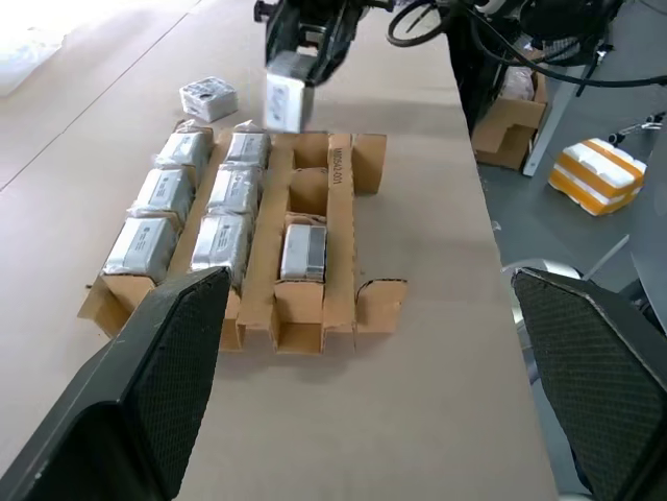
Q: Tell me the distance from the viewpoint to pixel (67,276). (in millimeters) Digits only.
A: 267
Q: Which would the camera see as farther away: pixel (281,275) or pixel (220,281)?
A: pixel (281,275)
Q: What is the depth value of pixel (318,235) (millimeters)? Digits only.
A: 231
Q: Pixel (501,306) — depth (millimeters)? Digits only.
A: 241
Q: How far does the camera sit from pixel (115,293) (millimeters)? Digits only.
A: 226
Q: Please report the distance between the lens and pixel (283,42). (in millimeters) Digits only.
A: 286
